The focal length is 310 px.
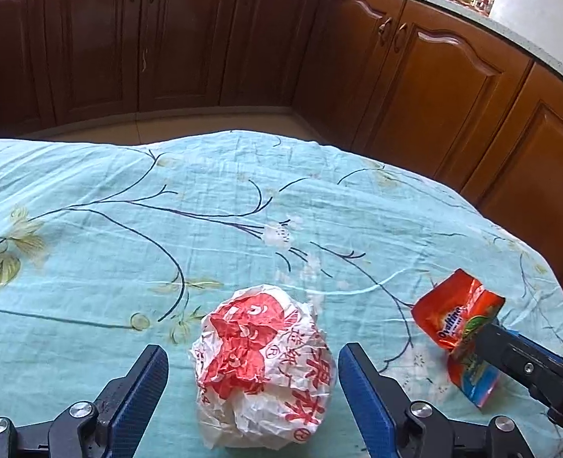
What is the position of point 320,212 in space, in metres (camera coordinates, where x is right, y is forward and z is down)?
(0.030, 0.238, -0.013)

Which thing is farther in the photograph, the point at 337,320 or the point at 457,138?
the point at 457,138

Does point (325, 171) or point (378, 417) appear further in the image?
point (325, 171)

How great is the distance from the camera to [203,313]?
155mm

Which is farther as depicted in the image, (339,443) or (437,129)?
(437,129)

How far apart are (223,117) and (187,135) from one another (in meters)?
0.226

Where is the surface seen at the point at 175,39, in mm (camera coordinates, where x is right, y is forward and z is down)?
(-373, 978, -732)

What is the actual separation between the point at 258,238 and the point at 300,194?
6.3 centimetres

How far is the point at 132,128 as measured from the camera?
43.76 inches

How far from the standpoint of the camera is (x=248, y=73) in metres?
1.230

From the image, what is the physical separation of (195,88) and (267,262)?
3.956 ft

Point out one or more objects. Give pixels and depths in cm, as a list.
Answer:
- wrapper [462,325]: 16.0 cm
- teal floral tablecloth [175,219]: 19.5 cm

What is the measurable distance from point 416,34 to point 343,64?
363 millimetres

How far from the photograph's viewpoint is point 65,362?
114 mm

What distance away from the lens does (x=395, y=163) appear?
98.3cm

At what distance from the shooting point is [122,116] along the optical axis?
1097 mm

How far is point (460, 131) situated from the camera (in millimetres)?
740

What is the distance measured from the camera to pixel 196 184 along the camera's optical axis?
22.5 cm
